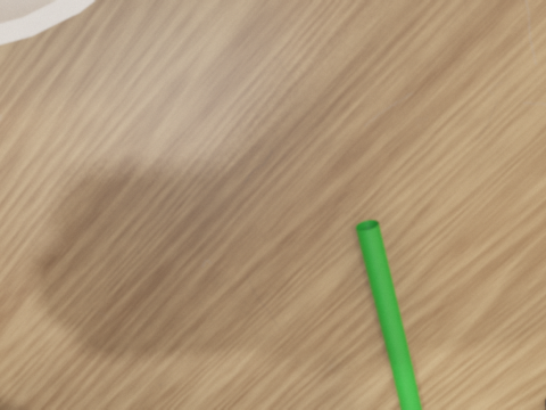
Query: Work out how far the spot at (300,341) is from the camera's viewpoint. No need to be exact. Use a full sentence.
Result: The spot at (300,341) is at a depth of 17 centimetres.
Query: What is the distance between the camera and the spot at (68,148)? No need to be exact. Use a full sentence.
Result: The z-distance from the camera to the spot at (68,148) is 15 centimetres.
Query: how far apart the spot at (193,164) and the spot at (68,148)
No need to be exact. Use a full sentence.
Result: The direct distance between the spot at (193,164) and the spot at (68,148) works out to 3 centimetres.
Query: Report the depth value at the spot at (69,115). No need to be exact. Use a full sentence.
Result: From the viewpoint of this photo, the spot at (69,115) is 14 centimetres away.
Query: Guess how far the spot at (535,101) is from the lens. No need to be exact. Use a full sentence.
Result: The z-distance from the camera to the spot at (535,101) is 14 centimetres.
